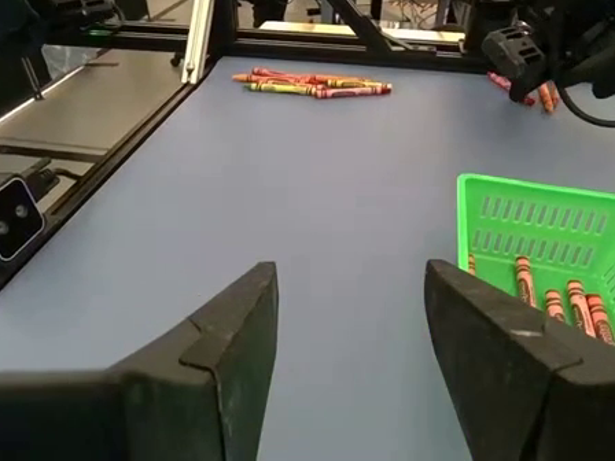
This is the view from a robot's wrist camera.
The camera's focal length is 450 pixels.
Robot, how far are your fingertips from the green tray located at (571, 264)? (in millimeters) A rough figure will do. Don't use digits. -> two hundred forty-eight millimetres
